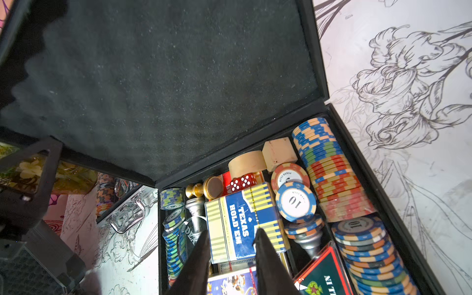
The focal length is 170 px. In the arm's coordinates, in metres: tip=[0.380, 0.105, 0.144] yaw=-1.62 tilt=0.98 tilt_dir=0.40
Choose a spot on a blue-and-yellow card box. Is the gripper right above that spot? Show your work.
Blue-and-yellow card box: at (240, 224)
Going straight down, the gripper lands at: (282, 229)
Offset right in the picture ≈ -0.046 m
Offset up in the picture ≈ 0.003 m
Picture right, in the arm's axes = (cos(yaw), sin(yaw)) = (cos(-1.62), sin(-1.62)) = (-0.049, -0.999)
Picture up, in the arm's axes = (-sin(yaw), cos(yaw)) = (0.999, -0.049)
Move = offset right · picture right + offset up · picture up = -0.046 · (-0.049, -0.999) + 0.003 · (0.999, -0.049) = (0.005, 0.046) m
Goal = tip + move = (0.380, 0.105) + (0.005, 0.046) = (0.385, 0.151) m
Distance to move = √(0.005² + 0.046²) = 0.046 m
Lined up (within 0.02 m)? 0.046 ≥ 0.02, so no
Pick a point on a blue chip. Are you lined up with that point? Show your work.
Blue chip: at (295, 202)
Going straight down, the gripper lands at: (282, 229)
Offset right in the picture ≈ 0.015 m
Offset up in the picture ≈ 0.024 m
Picture right, in the arm's axes = (cos(yaw), sin(yaw)) = (cos(-1.62), sin(-1.62)) = (-0.049, -0.999)
Picture up, in the arm's axes = (-sin(yaw), cos(yaw)) = (0.999, -0.049)
Move = offset right · picture right + offset up · picture up = 0.015 · (-0.049, -0.999) + 0.024 · (0.999, -0.049) = (0.023, -0.016) m
Goal = tip + move = (0.380, 0.105) + (0.023, -0.016) = (0.403, 0.089) m
Distance to move = √(0.023² + (-0.016)²) = 0.028 m
Lined up (within 0.02 m)? 0.028 ≥ 0.02, so no
